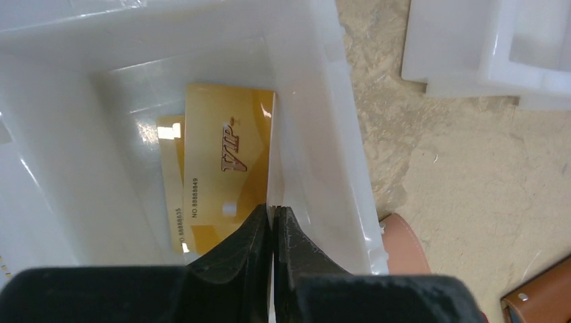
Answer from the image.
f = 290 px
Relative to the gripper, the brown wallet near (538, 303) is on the right.
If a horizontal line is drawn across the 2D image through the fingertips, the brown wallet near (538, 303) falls below it.
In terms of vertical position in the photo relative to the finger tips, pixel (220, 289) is further down.
